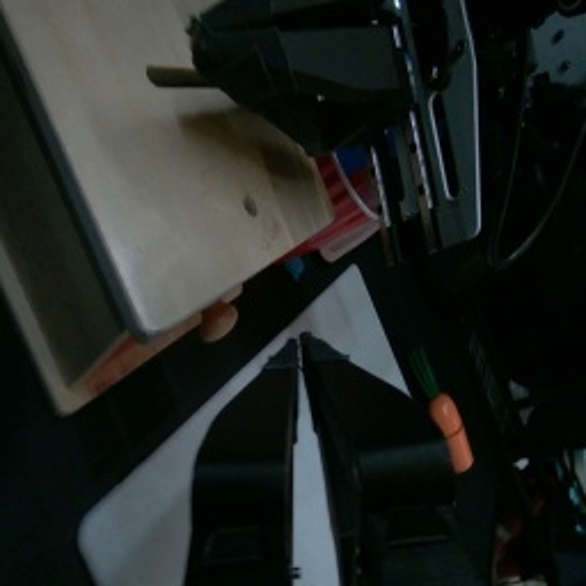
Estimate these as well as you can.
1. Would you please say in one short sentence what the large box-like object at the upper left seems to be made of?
It seems to be made of light-coloured wood.
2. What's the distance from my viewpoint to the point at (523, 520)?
487 mm.
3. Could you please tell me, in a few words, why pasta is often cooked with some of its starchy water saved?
To thicken and bind the sauce
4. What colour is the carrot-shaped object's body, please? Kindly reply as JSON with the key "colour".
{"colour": "orange"}
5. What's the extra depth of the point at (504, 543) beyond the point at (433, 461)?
394 mm.
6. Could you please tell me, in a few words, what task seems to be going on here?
Robot arms handling a wooden box
